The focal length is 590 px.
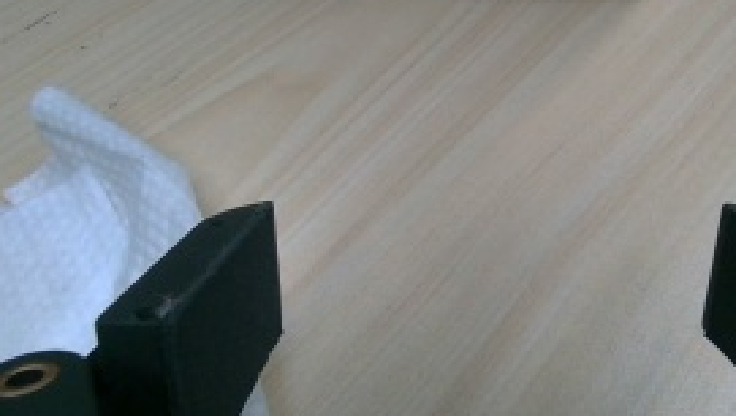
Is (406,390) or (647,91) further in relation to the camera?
(647,91)

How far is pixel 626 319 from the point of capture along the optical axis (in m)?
0.14

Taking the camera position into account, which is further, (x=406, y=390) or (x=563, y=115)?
(x=563, y=115)

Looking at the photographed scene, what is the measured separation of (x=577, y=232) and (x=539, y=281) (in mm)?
19

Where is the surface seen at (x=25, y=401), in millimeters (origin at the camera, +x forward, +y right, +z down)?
(64, -34, 19)

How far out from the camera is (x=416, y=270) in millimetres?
156

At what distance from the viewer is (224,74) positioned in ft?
0.67

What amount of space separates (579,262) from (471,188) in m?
0.04

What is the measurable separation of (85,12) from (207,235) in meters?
0.18

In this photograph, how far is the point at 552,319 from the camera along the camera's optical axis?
144mm

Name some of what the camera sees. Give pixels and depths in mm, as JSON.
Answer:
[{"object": "crumpled white paper towel", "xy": [17, 251], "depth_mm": 166}]

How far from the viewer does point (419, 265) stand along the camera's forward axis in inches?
6.17

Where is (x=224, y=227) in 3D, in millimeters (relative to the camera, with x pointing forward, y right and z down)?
(93, -21, 3)

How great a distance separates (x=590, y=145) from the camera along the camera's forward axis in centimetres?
17.1

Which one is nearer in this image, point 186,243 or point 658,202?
point 186,243

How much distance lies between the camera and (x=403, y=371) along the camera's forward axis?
14.2 cm

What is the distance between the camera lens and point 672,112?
174mm

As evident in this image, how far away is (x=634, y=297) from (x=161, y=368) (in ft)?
0.39
